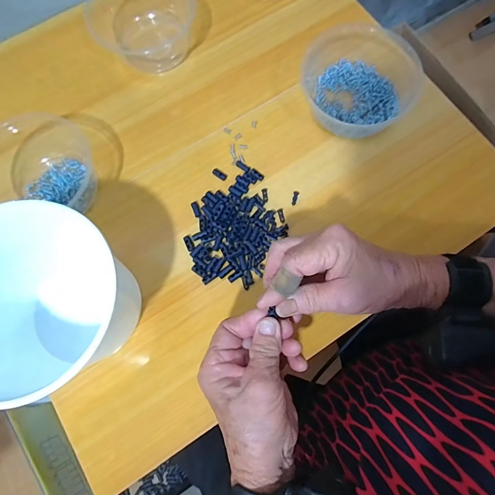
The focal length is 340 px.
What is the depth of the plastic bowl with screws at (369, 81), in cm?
44.6
